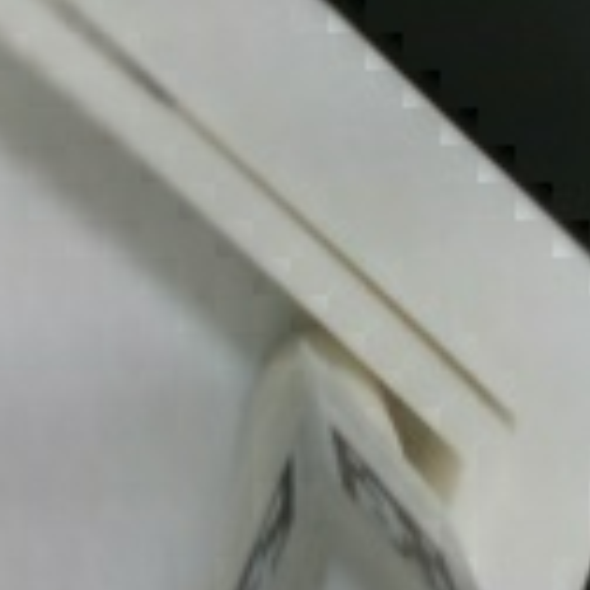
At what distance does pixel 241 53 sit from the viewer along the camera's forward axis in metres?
0.12

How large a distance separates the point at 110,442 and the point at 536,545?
0.279 feet

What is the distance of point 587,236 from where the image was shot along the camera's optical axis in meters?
0.16

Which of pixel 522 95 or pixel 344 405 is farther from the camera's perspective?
pixel 522 95

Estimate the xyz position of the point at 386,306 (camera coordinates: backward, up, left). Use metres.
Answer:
(-0.128, -0.001, -0.016)

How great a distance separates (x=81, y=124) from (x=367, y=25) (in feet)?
0.19

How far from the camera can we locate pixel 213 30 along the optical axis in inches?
4.88

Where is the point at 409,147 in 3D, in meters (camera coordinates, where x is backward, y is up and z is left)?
(-0.126, 0.014, -0.020)

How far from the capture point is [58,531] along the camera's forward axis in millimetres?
156

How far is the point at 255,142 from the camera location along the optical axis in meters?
0.12

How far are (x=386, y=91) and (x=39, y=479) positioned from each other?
8.4cm

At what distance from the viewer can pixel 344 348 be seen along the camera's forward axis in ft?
0.43

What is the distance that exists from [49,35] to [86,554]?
6.3 centimetres

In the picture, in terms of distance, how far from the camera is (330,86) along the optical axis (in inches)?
4.91

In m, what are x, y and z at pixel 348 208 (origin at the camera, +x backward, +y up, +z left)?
(-0.126, 0.008, -0.009)

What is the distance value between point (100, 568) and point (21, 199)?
4.5 centimetres

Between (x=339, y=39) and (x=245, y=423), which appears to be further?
(x=245, y=423)

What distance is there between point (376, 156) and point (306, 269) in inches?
0.64

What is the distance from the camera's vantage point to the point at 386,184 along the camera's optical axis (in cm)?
12.6

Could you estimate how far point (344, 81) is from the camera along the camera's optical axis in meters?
0.12
